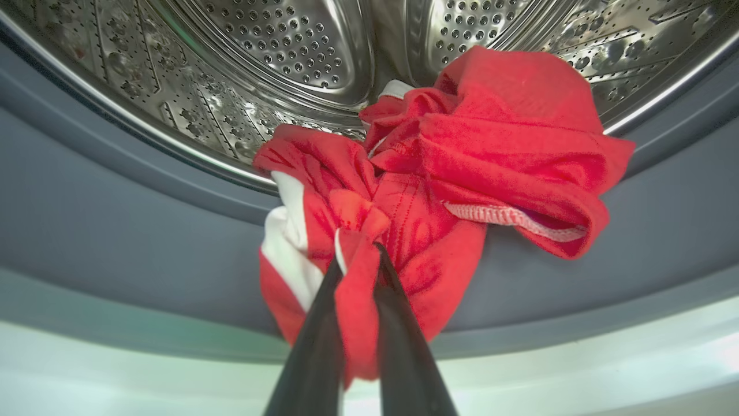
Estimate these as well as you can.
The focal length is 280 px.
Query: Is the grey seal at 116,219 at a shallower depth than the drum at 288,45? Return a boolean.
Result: True
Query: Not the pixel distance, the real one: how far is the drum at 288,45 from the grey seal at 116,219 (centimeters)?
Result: 32.4
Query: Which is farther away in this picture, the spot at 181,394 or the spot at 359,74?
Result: spot at 359,74
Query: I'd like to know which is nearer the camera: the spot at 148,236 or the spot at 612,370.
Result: spot at 148,236
